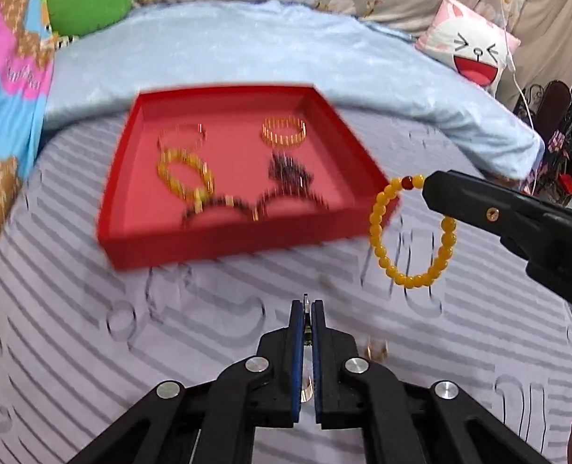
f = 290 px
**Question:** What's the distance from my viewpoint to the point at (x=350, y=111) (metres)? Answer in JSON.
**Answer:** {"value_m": 0.429}

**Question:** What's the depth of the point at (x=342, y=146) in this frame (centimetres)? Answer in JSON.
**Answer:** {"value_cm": 31.1}

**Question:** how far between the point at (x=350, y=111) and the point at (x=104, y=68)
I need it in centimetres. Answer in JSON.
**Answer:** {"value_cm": 44.4}

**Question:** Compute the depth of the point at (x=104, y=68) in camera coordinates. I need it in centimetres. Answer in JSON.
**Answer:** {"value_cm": 37.8}

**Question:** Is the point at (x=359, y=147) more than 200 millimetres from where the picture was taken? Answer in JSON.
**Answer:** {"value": true}

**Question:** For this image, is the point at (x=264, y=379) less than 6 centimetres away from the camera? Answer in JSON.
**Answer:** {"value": false}

